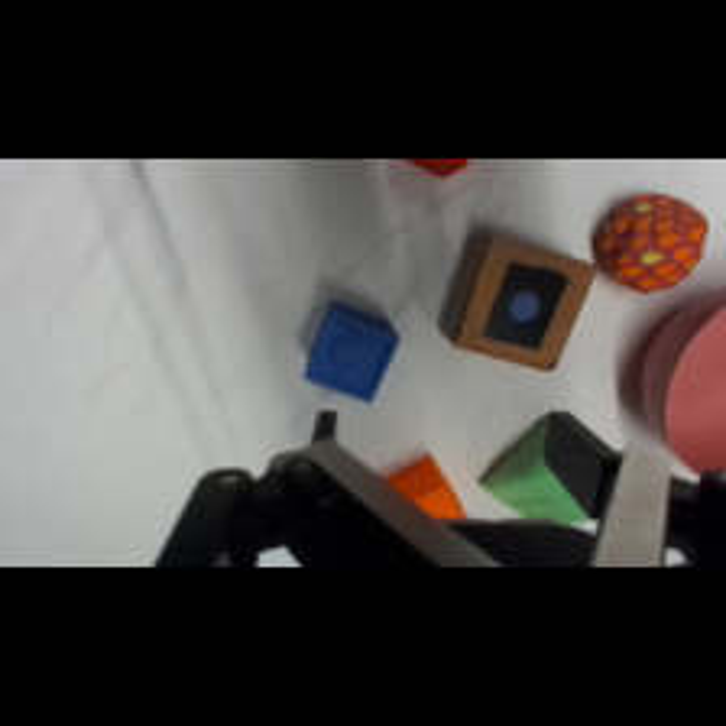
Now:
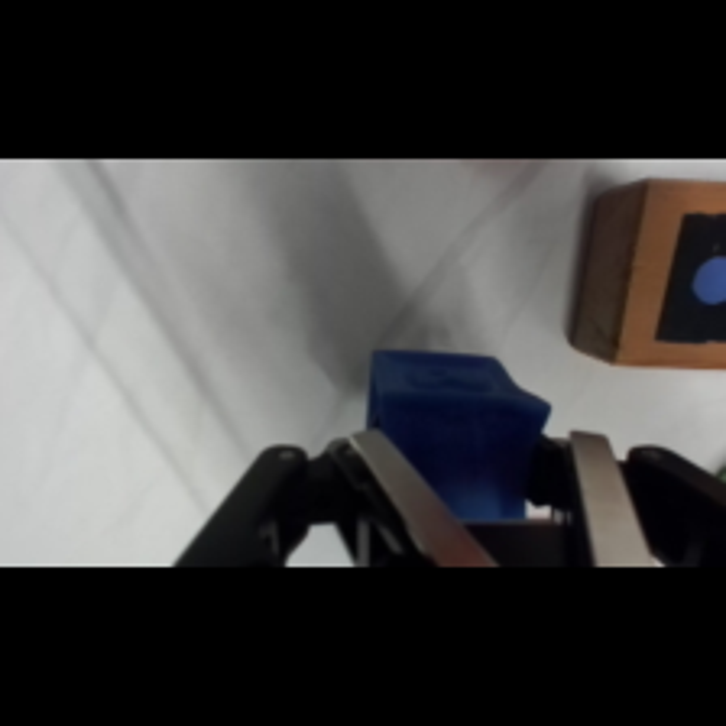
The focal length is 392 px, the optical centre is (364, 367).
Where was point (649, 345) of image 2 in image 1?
[478, 338]
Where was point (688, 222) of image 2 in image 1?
[512, 266]
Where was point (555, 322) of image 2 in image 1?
[433, 312]
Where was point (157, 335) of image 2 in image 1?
[153, 254]
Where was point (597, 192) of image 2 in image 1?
[474, 232]
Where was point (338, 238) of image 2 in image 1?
[298, 218]
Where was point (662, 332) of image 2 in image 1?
[487, 331]
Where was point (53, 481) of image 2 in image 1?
[50, 344]
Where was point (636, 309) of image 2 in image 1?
[473, 313]
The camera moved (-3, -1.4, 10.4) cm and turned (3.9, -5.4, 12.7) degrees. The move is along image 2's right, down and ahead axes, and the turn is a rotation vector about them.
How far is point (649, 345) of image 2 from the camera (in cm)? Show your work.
Match in image 1: (478, 338)
Lens distortion: small
Corrected for the turn = (478, 338) rotated by (-3.9, 5.4, -12.7) degrees = (512, 335)
Shift in x = 512 − 649 = -137 px
Pixels from centre = 512 − 364 = 148 px
Depth = (focal length × move right − pixels from centre × move ahead) / shift = (392 × (-3) − 148 × 10.4) / (-137) = (-1176 − 1539.2) / (-137) = -2715.2 / (-137) = 19.8 cm
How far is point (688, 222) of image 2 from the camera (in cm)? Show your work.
Match in image 1: (512, 266)
Lens distortion: small
Corrected for the turn = (512, 266) rotated by (-3.9, 5.4, -12.7) degrees = (529, 256)
Shift in x = 529 − 688 = -159 px
Pixels from centre = 529 − 364 = 165 px
Depth = (focal length × move right − pixels from centre × move ahead) / shift = (392 × (-3) − 165 × 10.4) / (-159) = (-1176 − 1716) / (-159) = -2892 / (-159) = 18.2 cm
